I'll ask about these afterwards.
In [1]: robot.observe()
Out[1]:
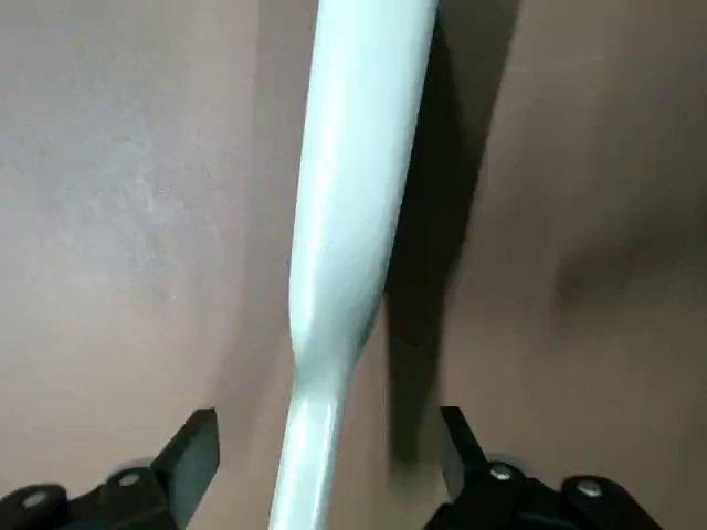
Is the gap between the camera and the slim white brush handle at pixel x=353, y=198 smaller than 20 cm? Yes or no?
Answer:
Yes
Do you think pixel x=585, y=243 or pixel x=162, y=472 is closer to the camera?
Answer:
pixel x=162, y=472
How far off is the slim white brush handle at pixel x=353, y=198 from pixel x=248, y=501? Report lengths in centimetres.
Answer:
22.4
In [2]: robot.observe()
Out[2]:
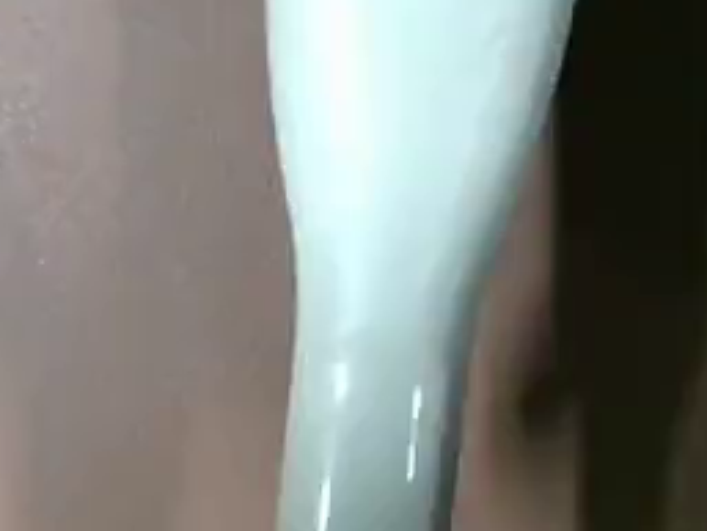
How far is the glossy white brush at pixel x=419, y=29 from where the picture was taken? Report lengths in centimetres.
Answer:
13.0
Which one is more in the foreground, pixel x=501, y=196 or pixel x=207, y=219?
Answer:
pixel x=501, y=196
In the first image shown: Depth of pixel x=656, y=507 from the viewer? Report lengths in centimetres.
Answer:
24.5
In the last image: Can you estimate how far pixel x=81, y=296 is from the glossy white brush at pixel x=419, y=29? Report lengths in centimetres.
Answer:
10.0
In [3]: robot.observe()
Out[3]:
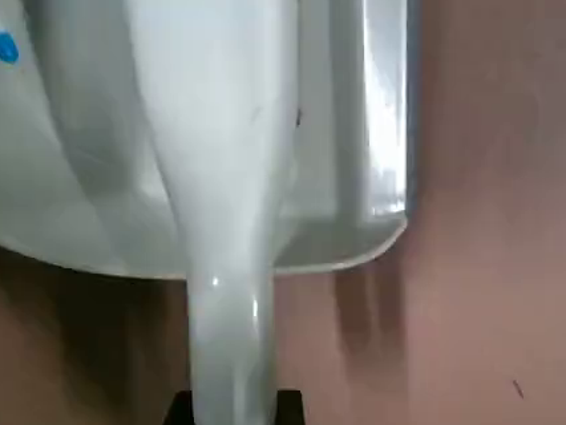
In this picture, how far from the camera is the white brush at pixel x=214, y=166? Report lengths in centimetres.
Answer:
11.1
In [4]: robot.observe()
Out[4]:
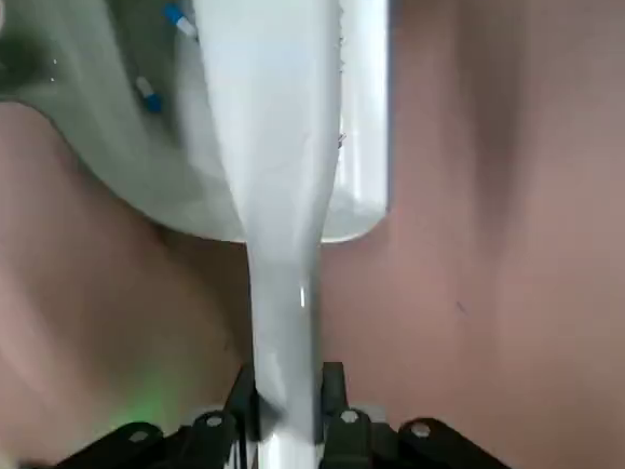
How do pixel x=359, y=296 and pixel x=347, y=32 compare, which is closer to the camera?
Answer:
pixel x=347, y=32
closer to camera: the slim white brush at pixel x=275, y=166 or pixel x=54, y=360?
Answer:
slim white brush at pixel x=275, y=166
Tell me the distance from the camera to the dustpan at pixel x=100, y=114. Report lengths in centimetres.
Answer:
22.7
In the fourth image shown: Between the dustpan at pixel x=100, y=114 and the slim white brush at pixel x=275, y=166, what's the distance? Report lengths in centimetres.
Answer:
16.0
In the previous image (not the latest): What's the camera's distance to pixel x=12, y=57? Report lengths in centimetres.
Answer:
17.1
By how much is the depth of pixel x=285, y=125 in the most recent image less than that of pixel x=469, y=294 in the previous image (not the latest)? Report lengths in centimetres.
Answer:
10.2
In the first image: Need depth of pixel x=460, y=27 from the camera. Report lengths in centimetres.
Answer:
18.3
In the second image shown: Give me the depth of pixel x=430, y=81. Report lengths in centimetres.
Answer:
13.0
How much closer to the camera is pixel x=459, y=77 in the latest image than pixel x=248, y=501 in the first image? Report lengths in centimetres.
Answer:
4.8
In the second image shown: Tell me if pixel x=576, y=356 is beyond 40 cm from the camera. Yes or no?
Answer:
No
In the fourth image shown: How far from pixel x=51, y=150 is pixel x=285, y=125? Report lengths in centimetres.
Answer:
27.2
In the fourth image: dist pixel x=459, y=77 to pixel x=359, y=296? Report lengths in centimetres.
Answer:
16.4
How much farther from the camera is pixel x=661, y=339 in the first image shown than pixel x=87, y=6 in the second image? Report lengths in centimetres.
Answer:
3.1
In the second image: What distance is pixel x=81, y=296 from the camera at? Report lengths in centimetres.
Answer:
20.3
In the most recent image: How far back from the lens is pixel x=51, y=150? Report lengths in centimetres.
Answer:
30.7
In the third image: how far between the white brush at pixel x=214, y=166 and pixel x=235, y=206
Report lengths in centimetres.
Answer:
1.0
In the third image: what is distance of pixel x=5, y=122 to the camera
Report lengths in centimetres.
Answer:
17.0
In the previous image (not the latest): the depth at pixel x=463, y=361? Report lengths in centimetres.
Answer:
22.4
